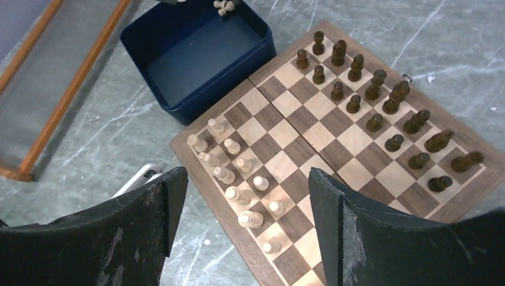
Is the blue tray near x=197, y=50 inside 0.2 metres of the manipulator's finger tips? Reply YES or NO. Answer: NO
